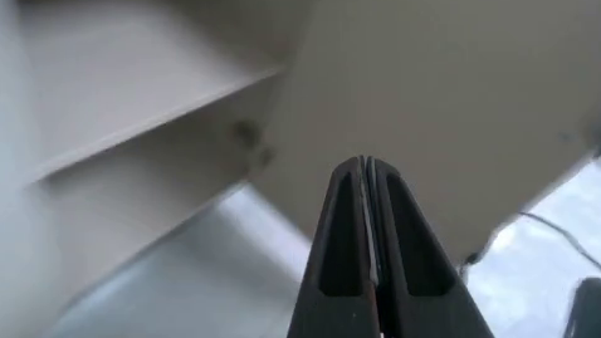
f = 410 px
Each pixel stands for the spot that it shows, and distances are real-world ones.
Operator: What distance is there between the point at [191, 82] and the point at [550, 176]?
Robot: 483 millimeters.
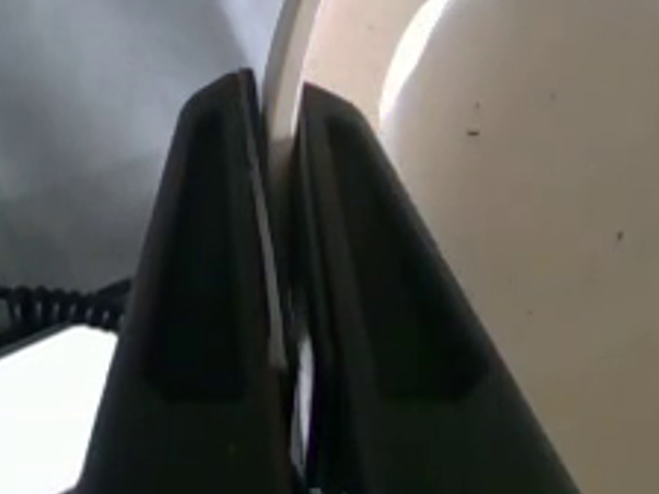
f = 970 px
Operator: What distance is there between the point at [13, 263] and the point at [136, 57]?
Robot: 209 millimeters.
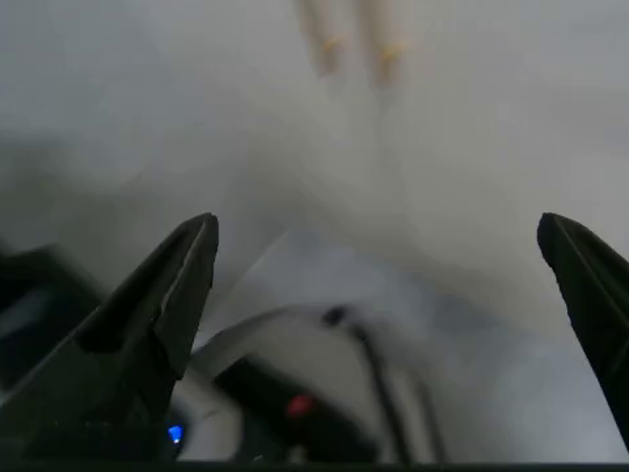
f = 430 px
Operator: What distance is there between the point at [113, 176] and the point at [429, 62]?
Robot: 604 millimeters.
